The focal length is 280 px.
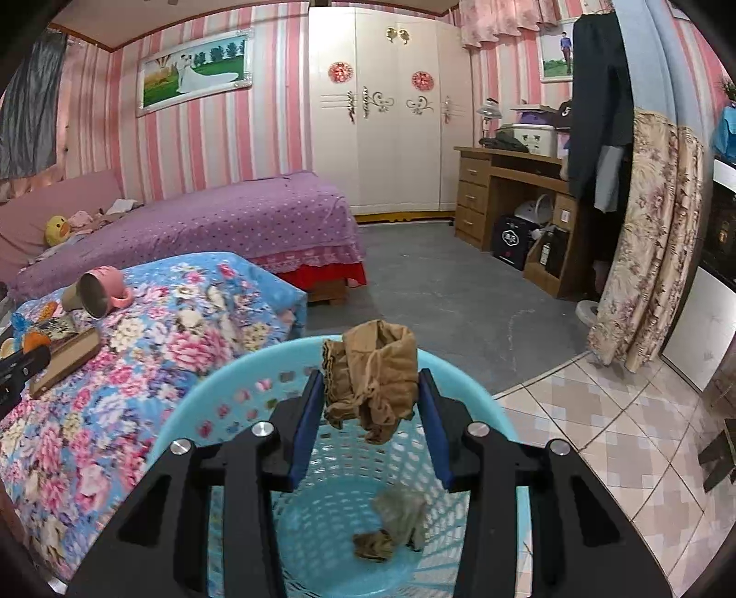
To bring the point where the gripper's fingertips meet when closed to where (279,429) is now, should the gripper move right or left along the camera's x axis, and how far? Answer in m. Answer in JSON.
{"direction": "left", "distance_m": 0.028}

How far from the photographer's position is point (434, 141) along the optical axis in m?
2.287

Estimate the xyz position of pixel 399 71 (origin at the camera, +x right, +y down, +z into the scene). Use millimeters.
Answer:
(266, -2040, 1878)

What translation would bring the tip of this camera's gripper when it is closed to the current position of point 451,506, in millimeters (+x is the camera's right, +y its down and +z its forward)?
(74, 150, 72)

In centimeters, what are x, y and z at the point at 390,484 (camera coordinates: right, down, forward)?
(2.8, 23.0, 30.5)

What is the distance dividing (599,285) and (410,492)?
1.556m

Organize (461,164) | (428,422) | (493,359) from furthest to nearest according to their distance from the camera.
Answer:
(461,164)
(493,359)
(428,422)

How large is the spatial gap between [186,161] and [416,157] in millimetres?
2322

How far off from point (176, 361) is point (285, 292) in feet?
1.139

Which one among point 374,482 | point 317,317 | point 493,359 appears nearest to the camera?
point 374,482

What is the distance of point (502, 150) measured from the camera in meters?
1.462

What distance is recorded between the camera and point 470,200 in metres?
1.909

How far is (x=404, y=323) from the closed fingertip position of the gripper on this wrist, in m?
1.041

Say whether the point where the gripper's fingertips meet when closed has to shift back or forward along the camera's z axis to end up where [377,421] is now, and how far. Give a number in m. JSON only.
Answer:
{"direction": "back", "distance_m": 0.031}

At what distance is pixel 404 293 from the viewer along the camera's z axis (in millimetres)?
1382

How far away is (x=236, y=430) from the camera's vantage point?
218mm

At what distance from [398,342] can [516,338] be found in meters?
1.103

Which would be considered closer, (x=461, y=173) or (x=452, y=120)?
(x=461, y=173)

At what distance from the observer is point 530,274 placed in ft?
4.858

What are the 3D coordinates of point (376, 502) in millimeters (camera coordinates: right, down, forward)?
(10, 255, 296)

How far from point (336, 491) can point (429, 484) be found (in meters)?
0.144

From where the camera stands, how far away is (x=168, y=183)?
7.364 feet

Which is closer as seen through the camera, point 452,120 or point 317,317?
point 317,317

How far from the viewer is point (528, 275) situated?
1.495 metres

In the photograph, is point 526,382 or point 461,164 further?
point 461,164

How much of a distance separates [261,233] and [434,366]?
93.0 cm

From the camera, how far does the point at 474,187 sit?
71.98 inches
